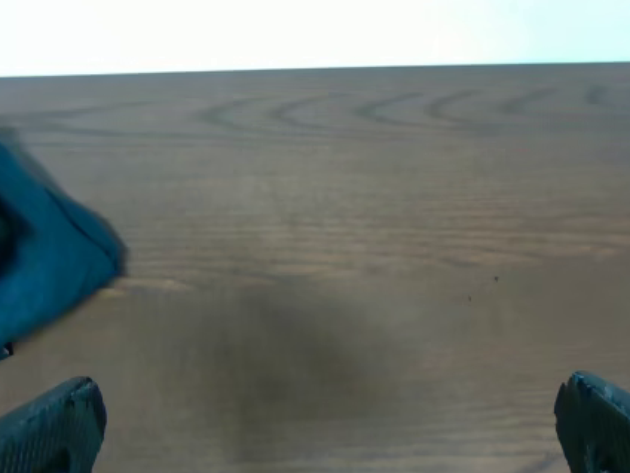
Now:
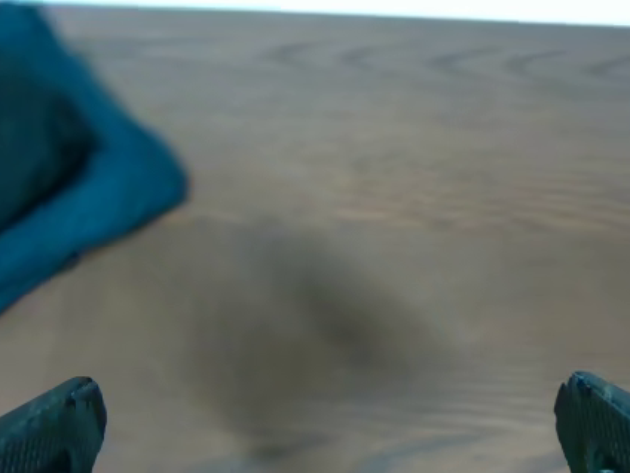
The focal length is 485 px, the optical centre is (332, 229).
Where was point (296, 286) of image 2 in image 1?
[236, 348]
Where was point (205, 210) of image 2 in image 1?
[140, 282]
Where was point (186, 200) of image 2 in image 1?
[119, 274]
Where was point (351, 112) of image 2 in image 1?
[280, 167]
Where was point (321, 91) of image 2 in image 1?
[251, 149]
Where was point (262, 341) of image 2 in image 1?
[205, 409]
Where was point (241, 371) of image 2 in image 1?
[186, 442]
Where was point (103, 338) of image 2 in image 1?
hidden
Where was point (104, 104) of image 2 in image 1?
[30, 189]
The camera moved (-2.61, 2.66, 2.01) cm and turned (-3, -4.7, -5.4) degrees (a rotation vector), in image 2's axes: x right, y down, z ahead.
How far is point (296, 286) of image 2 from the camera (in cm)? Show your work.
Same point in image 1: (236, 348)
Lens distortion: small
With the camera's turn undone = (236, 348) rotated by (3, 4.7, 5.4) degrees = (268, 313)
Disparity in x = 268 − 296 = -28 px
Pixels from centre = 268 − 332 = -64 px
Depth = (focal length × move right − pixels from centre × move ahead) / disparity = (485 × (-2.61) − (-64) × 2.01) / (-28) = (-1265.85 − (-128.64)) / (-28) = -1137.21 / (-28) = 40.6 cm
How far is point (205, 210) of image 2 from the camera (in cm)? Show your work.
Same point in image 1: (140, 282)
Lens distortion: small
With the camera's turn undone = (140, 282) rotated by (3, 4.7, 5.4) degrees = (182, 239)
Disparity in y = 239 − 210 = 29 px
Pixels from centre = 239 − 229 = 10 px
Depth = (focal length × move down − pixels from centre × move ahead) / disparity = (485 × 2.66 − 10 × 2.01) / 29 = (1290.1 − 20.1) / 29 = 1270 / 29 = 43.8 cm
